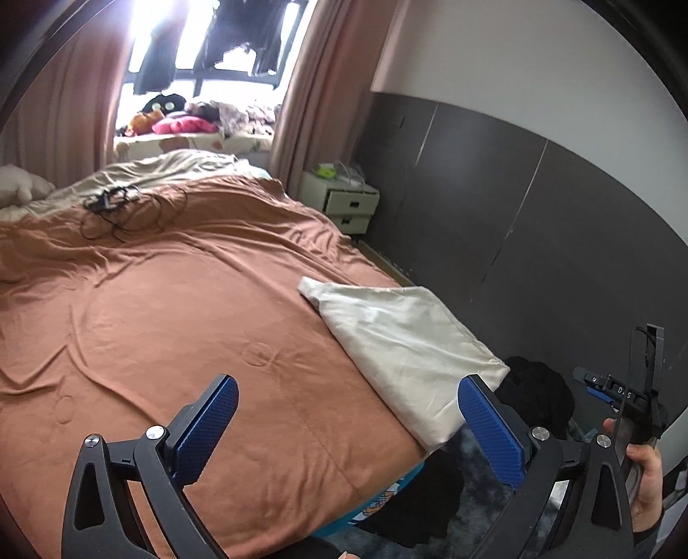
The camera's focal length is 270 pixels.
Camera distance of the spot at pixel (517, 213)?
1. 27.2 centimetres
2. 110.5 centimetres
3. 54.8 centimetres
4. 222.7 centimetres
2. 110.5 centimetres
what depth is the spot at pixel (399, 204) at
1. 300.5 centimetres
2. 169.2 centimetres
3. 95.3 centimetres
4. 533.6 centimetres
2. 169.2 centimetres
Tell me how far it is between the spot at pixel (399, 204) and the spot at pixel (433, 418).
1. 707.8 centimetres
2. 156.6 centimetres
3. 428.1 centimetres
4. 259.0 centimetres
2. 156.6 centimetres
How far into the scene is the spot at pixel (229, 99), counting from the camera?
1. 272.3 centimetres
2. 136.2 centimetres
2. 136.2 centimetres
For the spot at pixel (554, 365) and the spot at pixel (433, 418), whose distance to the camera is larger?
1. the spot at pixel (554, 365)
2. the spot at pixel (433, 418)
1. the spot at pixel (554, 365)
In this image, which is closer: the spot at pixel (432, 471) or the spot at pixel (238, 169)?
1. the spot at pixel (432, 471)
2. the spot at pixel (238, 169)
1. the spot at pixel (432, 471)
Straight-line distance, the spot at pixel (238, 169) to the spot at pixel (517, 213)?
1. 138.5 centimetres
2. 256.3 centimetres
1. 138.5 centimetres
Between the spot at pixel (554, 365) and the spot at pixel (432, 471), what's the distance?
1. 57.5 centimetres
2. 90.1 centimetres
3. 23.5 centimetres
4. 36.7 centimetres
2. 90.1 centimetres
